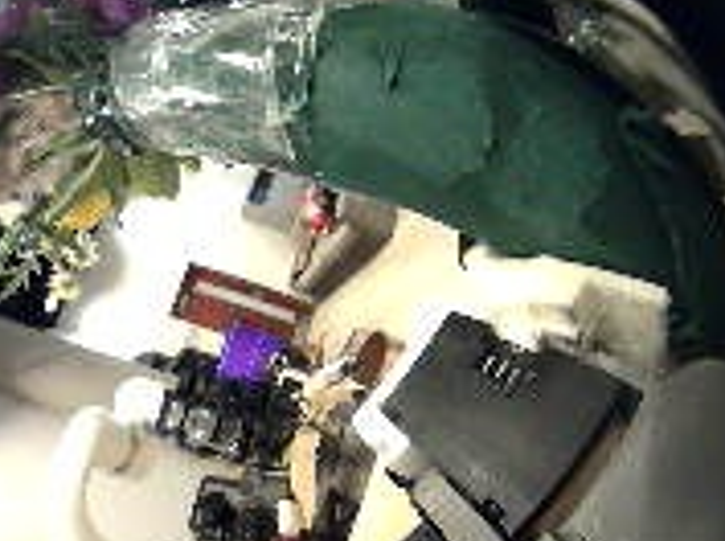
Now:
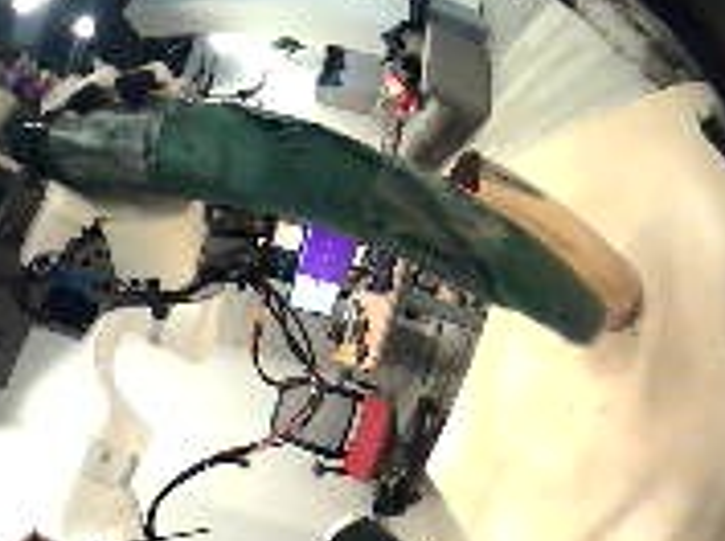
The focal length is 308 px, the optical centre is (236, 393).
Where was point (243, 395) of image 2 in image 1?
[160, 491]
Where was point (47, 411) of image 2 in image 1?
out of view
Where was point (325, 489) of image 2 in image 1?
out of view
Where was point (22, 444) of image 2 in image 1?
out of view
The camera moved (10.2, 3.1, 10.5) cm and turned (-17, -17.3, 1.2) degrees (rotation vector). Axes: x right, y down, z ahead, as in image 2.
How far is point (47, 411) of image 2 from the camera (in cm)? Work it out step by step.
Match in image 1: out of view, so can't triangulate
Depth by eye ≈ 204.5 cm
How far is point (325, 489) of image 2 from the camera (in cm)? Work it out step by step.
Match in image 1: out of view, so can't triangulate
Depth by eye ≈ 215.8 cm
